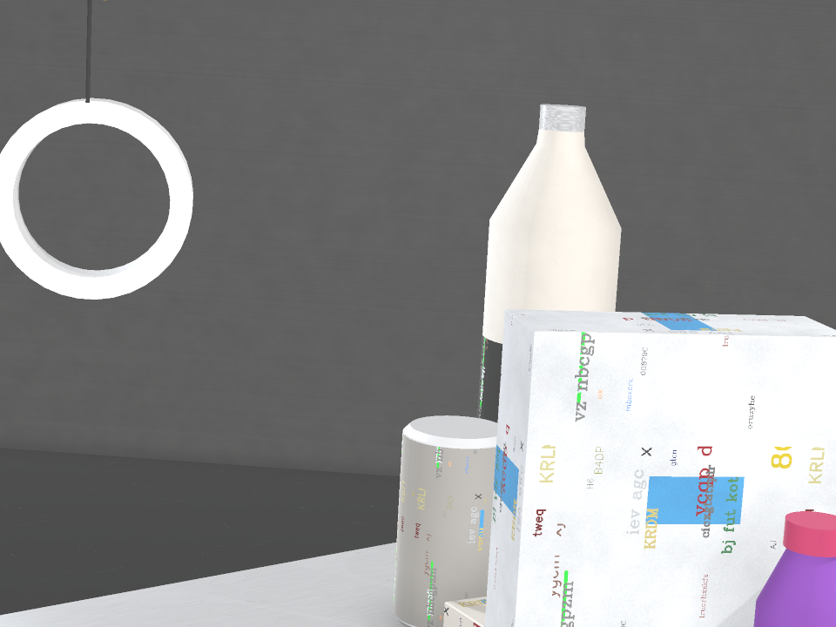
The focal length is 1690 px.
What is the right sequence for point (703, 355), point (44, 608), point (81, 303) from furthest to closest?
point (81, 303)
point (44, 608)
point (703, 355)

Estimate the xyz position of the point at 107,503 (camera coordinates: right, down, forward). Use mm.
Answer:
(-687, 421, 3738)

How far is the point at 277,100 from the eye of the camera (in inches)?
155.97

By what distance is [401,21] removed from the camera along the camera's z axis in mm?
3910

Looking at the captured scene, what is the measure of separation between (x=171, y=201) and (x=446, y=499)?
0.873 feet

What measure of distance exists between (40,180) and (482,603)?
126.98 inches

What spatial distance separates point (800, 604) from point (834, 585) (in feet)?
0.060

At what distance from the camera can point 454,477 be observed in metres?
0.988

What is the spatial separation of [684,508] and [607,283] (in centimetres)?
29.8

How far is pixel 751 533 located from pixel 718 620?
4.7 cm

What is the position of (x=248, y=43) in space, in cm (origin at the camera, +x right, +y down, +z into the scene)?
(-39.5, -62.9, 394.5)

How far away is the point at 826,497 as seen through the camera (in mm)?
845

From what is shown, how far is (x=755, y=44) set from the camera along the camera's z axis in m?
3.861

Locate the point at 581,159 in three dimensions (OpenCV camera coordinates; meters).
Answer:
(0.107, -0.101, 1.105)

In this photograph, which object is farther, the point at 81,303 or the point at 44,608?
the point at 81,303

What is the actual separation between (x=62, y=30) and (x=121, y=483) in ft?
3.517

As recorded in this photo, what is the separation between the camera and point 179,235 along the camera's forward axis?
836 mm

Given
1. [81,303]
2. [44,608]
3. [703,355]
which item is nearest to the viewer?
[703,355]

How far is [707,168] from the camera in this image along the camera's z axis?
3.916 meters

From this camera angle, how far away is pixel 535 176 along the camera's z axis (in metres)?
1.102

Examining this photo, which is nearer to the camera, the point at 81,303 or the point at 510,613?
the point at 510,613

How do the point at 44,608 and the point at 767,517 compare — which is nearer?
the point at 767,517

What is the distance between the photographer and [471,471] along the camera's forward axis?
0.988 meters
